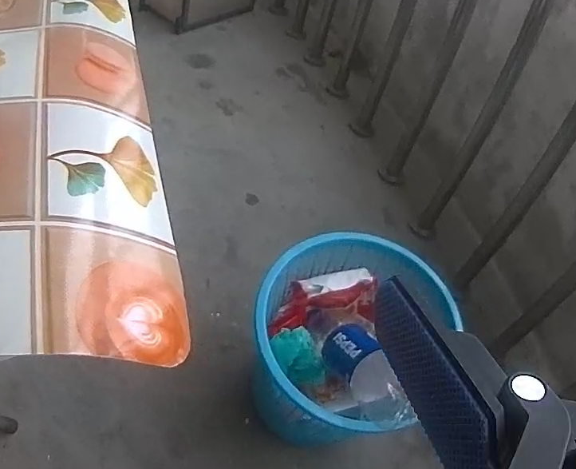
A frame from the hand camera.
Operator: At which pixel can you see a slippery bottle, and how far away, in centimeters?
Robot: (378, 385), 48.2 centimetres
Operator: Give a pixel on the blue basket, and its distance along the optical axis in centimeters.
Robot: (278, 393), 50.0 centimetres
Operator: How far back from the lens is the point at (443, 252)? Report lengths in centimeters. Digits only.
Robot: 94.0
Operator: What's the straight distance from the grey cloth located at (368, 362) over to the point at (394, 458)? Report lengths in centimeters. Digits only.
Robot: Grey cloth not visible
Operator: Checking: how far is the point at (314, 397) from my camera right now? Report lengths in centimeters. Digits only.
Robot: 58.3
